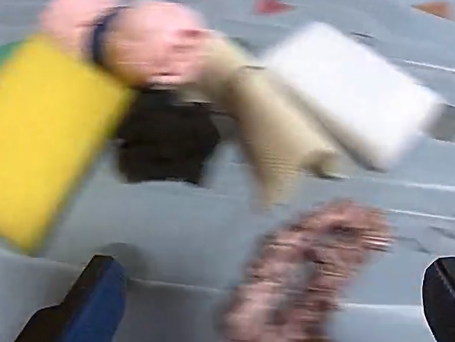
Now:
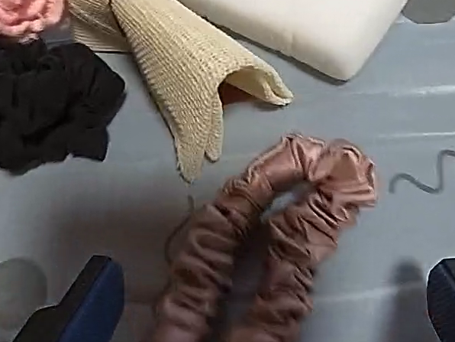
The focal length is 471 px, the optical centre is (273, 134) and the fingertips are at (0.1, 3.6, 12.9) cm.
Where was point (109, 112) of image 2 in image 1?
[206, 153]
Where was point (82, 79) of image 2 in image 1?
[203, 130]
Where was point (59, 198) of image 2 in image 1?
[164, 206]
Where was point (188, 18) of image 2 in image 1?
[292, 110]
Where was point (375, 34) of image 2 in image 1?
[407, 144]
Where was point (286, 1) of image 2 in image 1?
[352, 108]
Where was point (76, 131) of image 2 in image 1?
[187, 163]
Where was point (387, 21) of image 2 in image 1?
[416, 136]
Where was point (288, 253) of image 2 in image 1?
[329, 270]
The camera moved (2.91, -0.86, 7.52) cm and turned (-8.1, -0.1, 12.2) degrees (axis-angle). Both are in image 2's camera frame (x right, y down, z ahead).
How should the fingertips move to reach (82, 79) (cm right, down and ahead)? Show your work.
In image 1: (203, 130)
Lens distortion: too large to triangulate
Depth by eye ~ 14.5 cm
Right of the camera ~ -6.3 cm
Down from the camera ~ -1.8 cm
Offset = (right, down, depth) - fingertips = (-6.3, -1.8, 14.5) - (0.1, 3.6, 12.9) = (-6.4, -5.4, 1.6) cm
Would the fingertips close on that exact spot? no
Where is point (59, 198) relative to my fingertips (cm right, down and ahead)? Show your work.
In image 1: (164, 206)
Lens distortion: too large to triangulate
Depth by eye ~ 15.6 cm
Right of the camera ~ -7.7 cm
Down from the camera ~ 2.3 cm
Offset = (right, down, depth) - fingertips = (-7.7, 2.3, 15.6) - (0.1, 3.6, 12.9) = (-7.8, -1.3, 2.7) cm
Would the fingertips close on that exact spot? no
